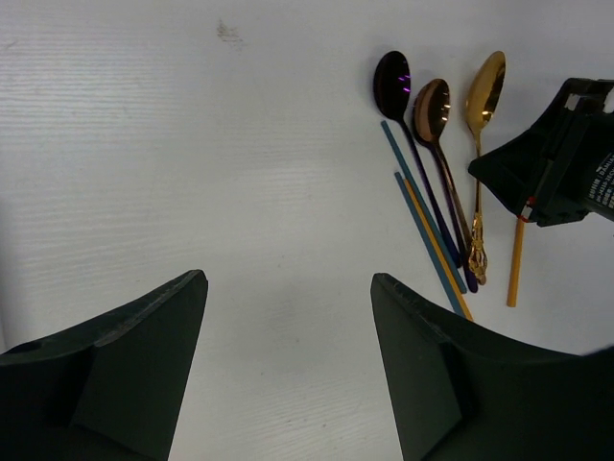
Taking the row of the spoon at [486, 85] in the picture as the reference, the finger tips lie below it.
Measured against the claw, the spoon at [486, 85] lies right.
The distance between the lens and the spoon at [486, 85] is 324 mm.
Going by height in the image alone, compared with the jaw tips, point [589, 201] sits higher.
